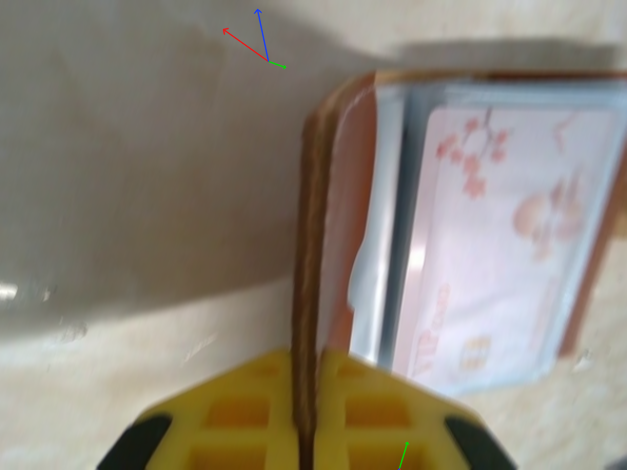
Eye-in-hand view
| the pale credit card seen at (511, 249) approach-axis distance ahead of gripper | 1.9 inches. |
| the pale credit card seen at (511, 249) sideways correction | Right: 2.6 inches. |
